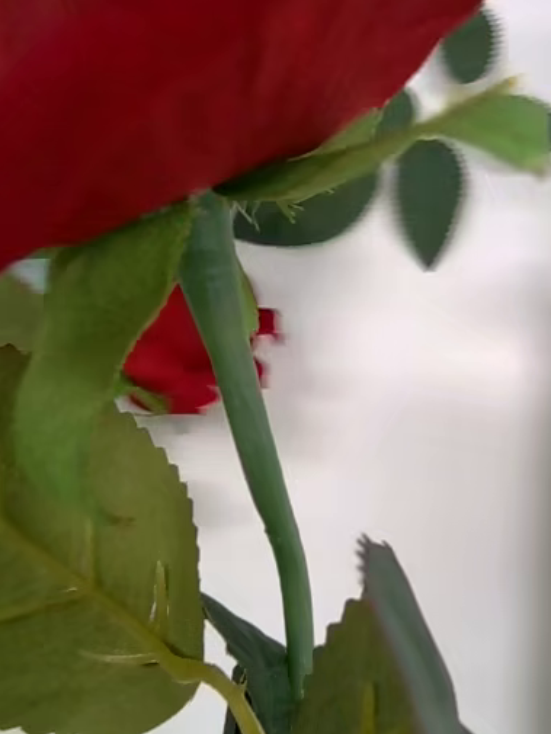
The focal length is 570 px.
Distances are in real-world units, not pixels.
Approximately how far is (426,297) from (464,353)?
0.104 ft

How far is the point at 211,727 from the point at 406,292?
0.220 m

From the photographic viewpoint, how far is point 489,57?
269mm

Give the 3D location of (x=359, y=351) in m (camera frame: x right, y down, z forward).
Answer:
(0.039, -0.007, 0.265)

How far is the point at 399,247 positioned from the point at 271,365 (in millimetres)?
81

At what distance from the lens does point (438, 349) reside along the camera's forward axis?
26.3 centimetres

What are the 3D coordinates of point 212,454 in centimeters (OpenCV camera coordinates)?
(-2.9, 4.1, 26.5)

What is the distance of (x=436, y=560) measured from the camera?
0.255 metres

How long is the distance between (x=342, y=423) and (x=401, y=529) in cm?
5.6

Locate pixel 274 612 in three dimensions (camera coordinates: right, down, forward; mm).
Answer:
(-1, 113, 258)

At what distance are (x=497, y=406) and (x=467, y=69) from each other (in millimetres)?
159

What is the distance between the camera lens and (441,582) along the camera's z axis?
0.255m

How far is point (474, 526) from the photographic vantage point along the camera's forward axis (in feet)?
0.839

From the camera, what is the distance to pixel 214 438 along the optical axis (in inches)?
10.45

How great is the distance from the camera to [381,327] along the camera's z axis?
10.45 inches

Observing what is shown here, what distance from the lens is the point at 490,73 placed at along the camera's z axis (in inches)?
10.56

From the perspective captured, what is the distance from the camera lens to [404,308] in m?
0.265

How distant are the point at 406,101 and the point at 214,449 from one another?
0.608 ft
